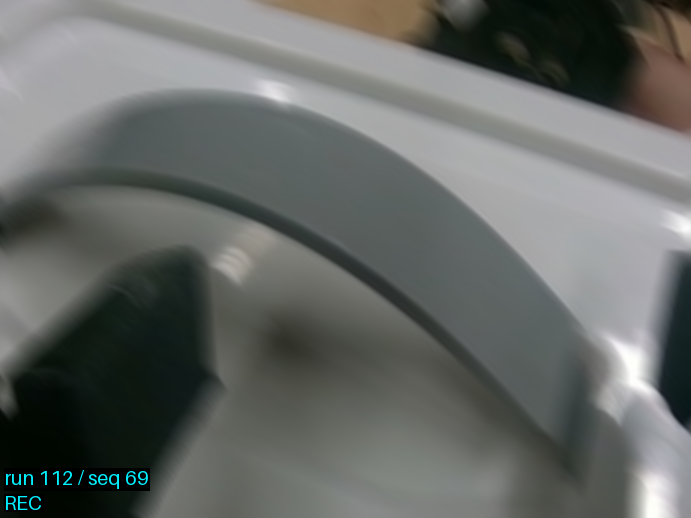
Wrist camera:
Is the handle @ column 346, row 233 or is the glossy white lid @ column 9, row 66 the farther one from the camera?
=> The glossy white lid.
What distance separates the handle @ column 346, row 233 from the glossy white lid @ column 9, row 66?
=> 141 millimeters.
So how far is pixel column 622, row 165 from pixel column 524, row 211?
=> 30 millimeters.
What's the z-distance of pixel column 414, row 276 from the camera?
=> 83 millimeters.
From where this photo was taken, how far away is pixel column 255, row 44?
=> 168 millimeters.
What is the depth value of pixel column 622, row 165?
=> 147 millimeters.
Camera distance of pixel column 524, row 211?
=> 142 millimeters.
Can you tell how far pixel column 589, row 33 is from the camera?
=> 203 millimeters.
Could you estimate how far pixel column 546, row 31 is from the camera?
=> 200 millimeters.
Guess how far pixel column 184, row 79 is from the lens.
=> 172 millimeters.
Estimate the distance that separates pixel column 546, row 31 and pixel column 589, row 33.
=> 17 millimeters.
